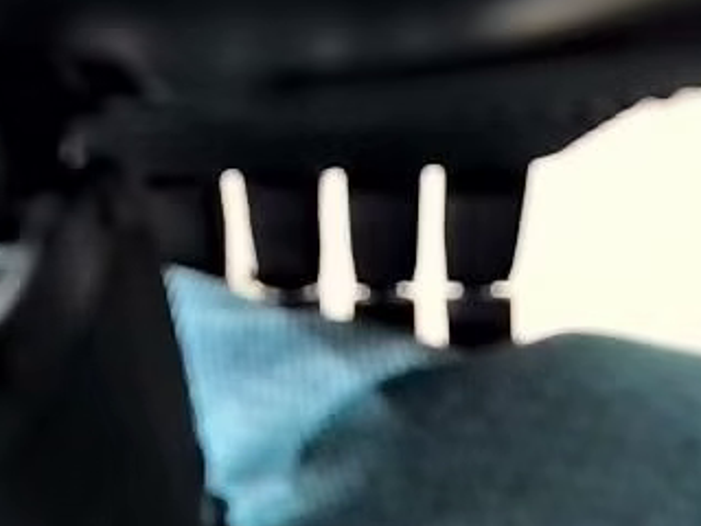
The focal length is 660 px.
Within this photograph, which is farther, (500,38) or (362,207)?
(362,207)

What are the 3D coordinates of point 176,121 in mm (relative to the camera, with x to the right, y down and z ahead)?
(-17, -14, 68)

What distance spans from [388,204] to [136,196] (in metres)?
0.055

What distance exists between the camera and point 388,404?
0.358 ft

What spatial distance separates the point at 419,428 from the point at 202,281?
0.049 metres

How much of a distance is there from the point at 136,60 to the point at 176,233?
2.47 inches

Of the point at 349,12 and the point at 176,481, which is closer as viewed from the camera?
the point at 349,12

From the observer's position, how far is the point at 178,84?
0.061 meters

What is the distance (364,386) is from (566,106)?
0.060 m

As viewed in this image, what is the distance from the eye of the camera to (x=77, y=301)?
0.202 ft

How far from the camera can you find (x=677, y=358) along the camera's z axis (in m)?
0.112

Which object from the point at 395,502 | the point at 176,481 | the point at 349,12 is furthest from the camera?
the point at 395,502

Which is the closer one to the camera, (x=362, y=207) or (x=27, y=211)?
(x=27, y=211)

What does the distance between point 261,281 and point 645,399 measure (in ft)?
0.237

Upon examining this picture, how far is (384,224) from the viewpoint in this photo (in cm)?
12.1

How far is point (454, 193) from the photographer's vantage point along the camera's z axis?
4.56 inches

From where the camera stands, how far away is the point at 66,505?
6.2cm

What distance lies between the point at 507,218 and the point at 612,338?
0.028 metres

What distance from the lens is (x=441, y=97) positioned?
0.067 metres

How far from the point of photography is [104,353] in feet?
0.210

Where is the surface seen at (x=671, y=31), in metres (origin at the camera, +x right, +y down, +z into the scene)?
(0.029, -0.021, 0.060)

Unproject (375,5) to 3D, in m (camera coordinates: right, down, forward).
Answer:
(0.002, -0.021, 0.054)

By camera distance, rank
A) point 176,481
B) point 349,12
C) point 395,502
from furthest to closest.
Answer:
1. point 395,502
2. point 176,481
3. point 349,12
